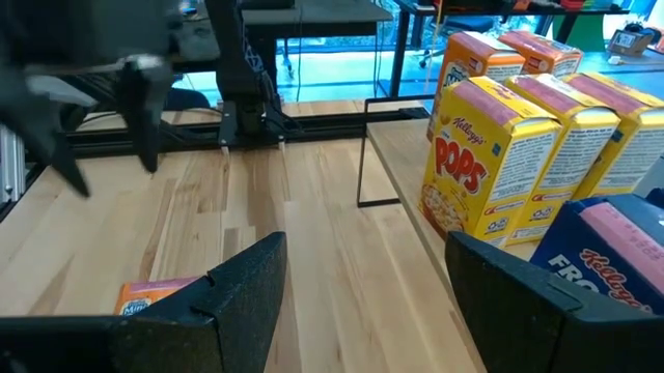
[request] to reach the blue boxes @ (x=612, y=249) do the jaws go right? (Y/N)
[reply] Y
